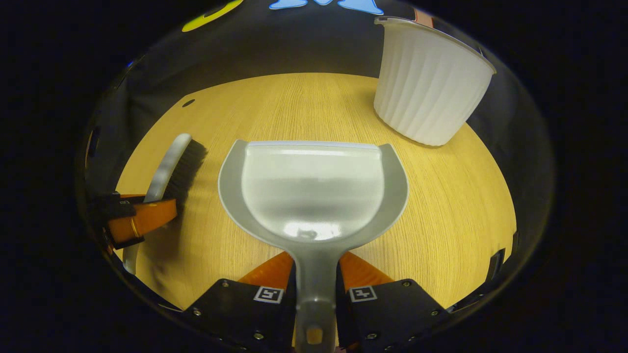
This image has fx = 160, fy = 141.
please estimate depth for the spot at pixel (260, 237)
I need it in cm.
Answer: 11.9 cm
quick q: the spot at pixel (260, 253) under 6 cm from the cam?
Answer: no
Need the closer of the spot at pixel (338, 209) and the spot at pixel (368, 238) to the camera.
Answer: the spot at pixel (368, 238)
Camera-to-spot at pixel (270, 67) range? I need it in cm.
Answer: 39.4 cm
